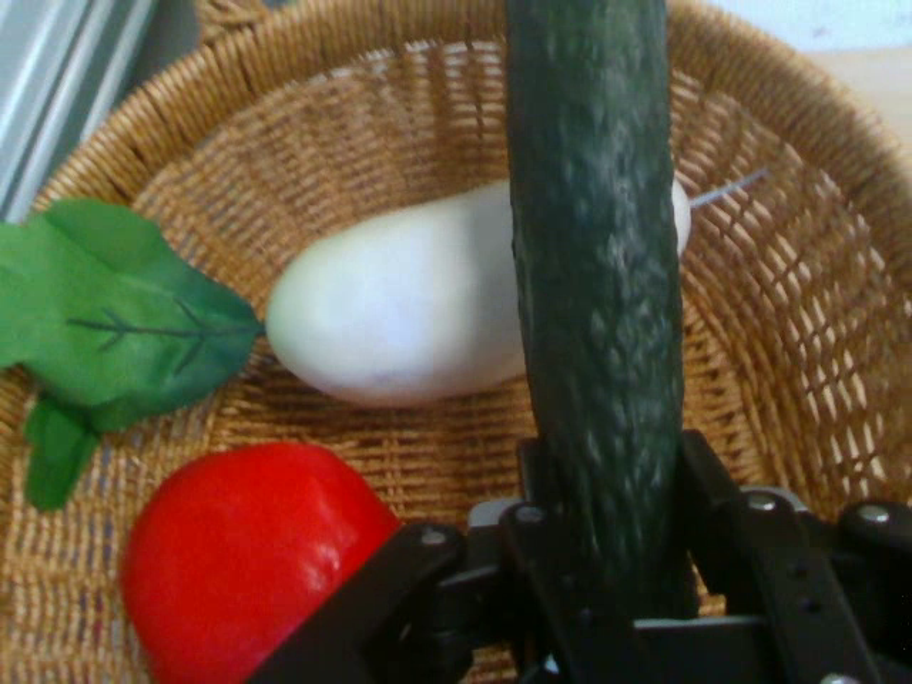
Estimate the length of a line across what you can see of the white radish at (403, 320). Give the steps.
Physical size ≈ 5.5 cm
Edge pixels: (375, 217), (426, 400)
Size in the image = √((426 - 375)² + (400 - 217)²) = 190 px
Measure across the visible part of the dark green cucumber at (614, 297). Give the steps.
Physical size ≈ 3.1 cm
Edge pixels: (519, 302), (678, 294)
Size in the image = √((678 - 519)² + (302 - 294)²) = 159 px
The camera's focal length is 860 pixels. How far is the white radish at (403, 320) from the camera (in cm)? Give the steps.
Distance = focal length · physical size / size in the image = 860 · 5.5 / 190 = 24.9 cm
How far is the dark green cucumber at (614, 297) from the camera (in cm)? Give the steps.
Distance = focal length · physical size / size in the image = 860 · 3.1 / 159 = 16.8 cm
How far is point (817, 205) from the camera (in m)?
0.242
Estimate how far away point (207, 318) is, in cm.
24.2
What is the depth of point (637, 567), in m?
0.163
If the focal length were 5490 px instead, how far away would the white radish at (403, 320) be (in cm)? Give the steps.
Distance = focal length · physical size / size in the image = 5490 · 5.5 / 190 = 158.9 cm
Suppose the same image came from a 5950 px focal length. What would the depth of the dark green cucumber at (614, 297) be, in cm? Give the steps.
Distance = focal length · physical size / size in the image = 5950 · 3.1 / 159 = 116.0 cm
